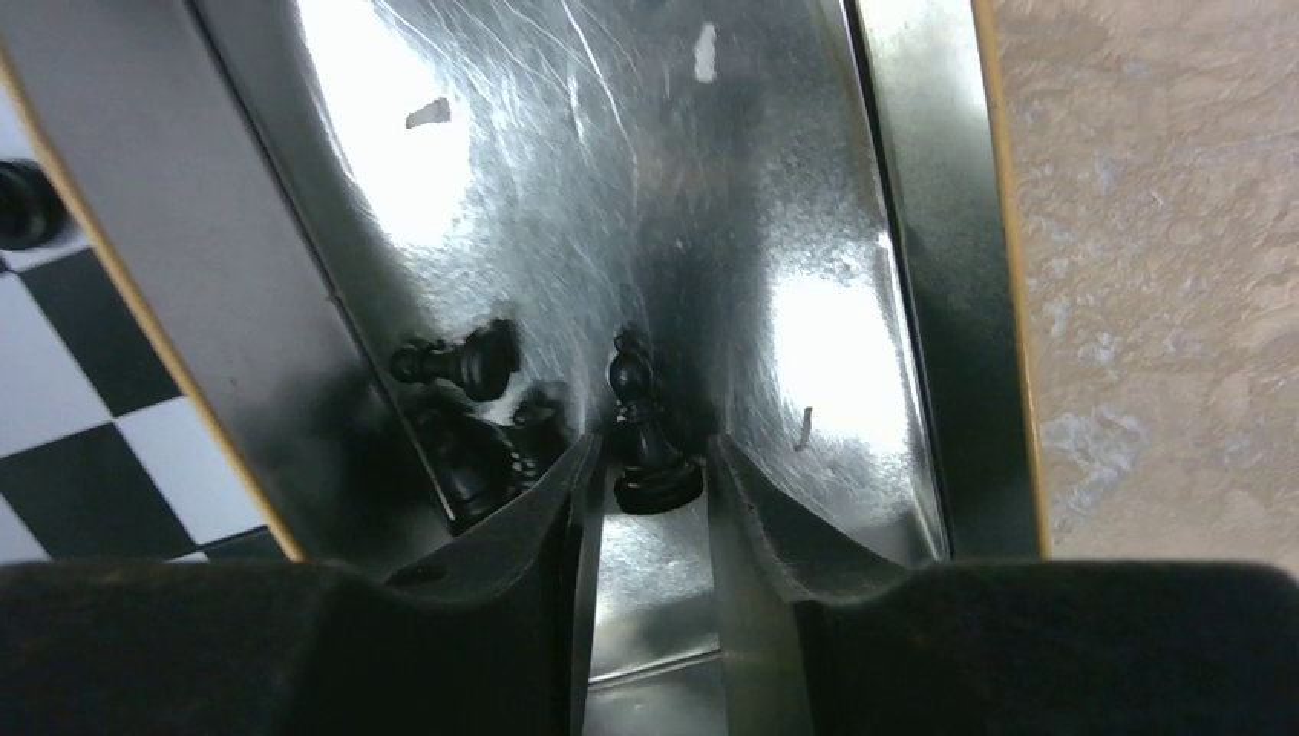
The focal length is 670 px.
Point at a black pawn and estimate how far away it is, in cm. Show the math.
Position in the image: (660, 483)
Edge pixels: (652, 364), (660, 512)
Size in pixels = sqrt((660 - 652)^2 + (512 - 364)^2) = 148 px
Physical size ≈ 3.3 cm
Distance from the camera = focal length * physical size / size in pixels = 670 * 3.3 / 148 = 14.9 cm
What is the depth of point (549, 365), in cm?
14.5
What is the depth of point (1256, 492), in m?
0.164
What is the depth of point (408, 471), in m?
0.146
